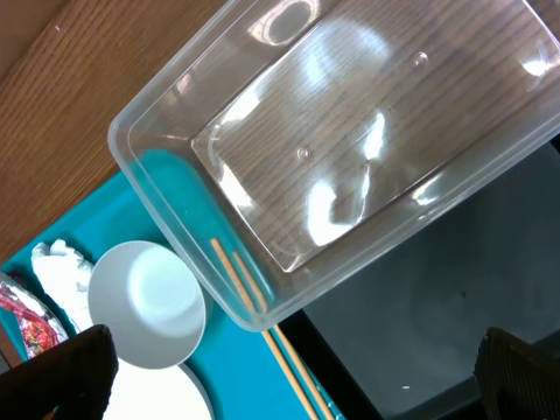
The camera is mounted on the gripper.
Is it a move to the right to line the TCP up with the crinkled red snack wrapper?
nope

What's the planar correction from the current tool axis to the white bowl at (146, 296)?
left 0.153 m / down 0.172 m

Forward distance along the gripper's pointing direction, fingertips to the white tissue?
about 0.250 m

